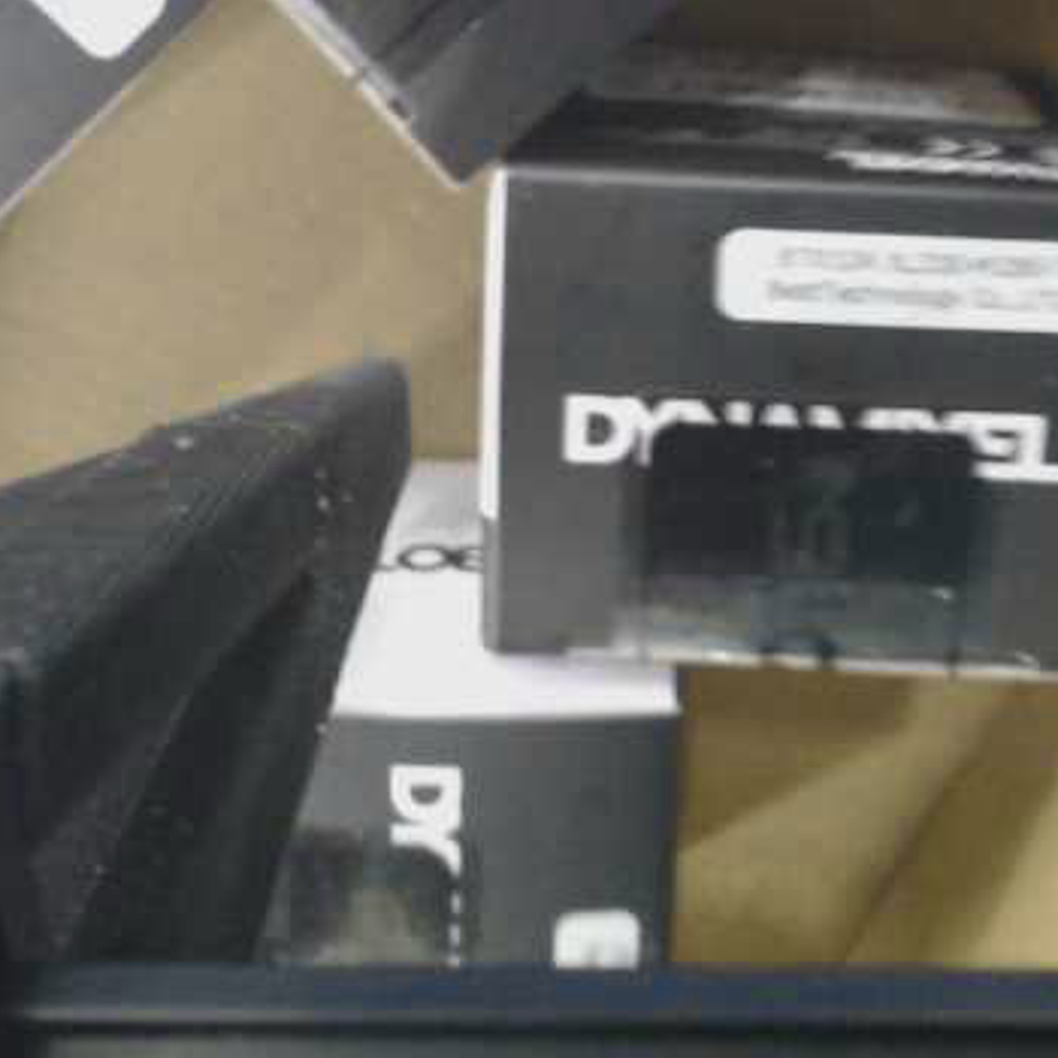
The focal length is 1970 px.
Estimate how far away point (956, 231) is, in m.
0.169
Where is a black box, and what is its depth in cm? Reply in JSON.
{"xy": [772, 270], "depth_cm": 17.0}
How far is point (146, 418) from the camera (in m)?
0.229
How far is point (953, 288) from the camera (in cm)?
17.1
